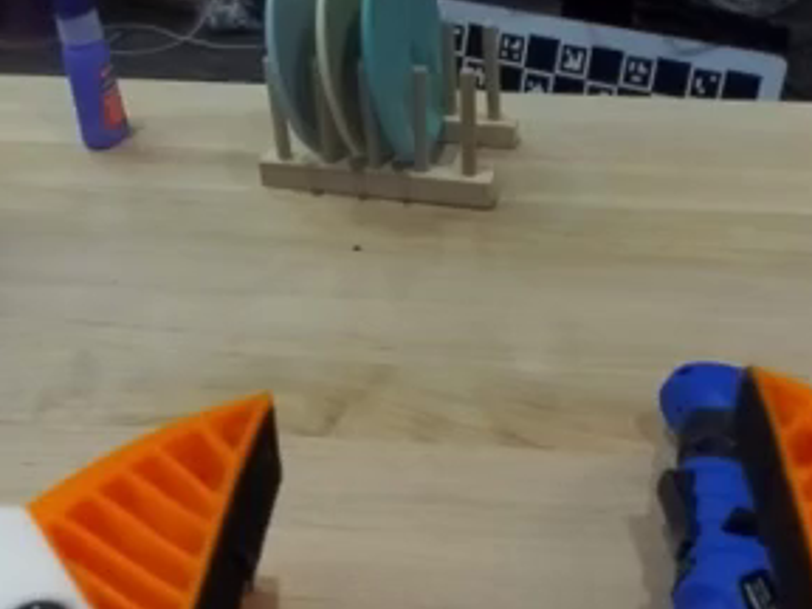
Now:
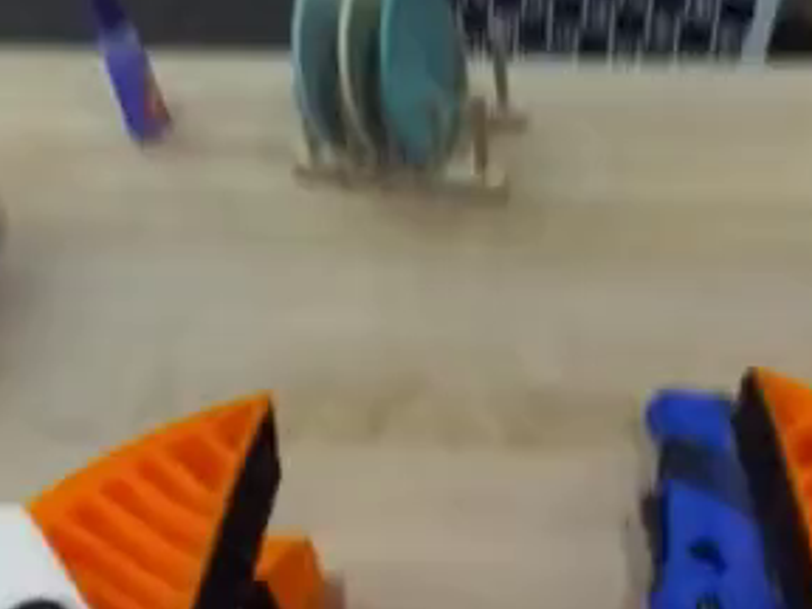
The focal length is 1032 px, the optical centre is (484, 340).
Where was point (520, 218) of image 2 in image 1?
[508, 226]
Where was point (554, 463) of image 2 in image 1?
[549, 459]
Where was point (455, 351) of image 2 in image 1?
[432, 344]
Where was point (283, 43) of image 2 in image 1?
hidden
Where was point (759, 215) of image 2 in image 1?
[777, 227]
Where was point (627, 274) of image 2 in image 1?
[631, 277]
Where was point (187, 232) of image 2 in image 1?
[132, 230]
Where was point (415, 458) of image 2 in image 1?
[380, 450]
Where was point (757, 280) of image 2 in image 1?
[780, 285]
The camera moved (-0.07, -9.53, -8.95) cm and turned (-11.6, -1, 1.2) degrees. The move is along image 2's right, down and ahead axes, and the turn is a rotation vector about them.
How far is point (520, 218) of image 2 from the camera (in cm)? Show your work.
In image 1: (508, 226)
Lens distortion: small
Corrected for the turn = (508, 226) rotated by (11.6, 1, -1.2) degrees = (523, 6)
Shift in y = 6 - 218 = -212 px
Pixels from centre = 6 - 340 = -334 px
Depth = (focal length * move down - pixels from centre * move ahead) / shift = (1032 * (-9.53) - (-334) * (-8.95)) / (-212) = (-9834.96 - 2989.3) / (-212) = -12824.26 / (-212) = 60.5 cm
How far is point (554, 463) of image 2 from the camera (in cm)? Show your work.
In image 1: (549, 459)
Lens distortion: small
Corrected for the turn = (549, 459) rotated by (11.6, 1, -1.2) degrees = (567, 248)
Shift in y = 248 - 463 = -215 px
Pixels from centre = 248 - 340 = -92 px
Depth = (focal length * move down - pixels from centre * move ahead) / shift = (1032 * (-9.53) - (-92) * (-8.95)) / (-215) = (-9834.96 - 823.4) / (-215) = -10658.36 / (-215) = 49.6 cm
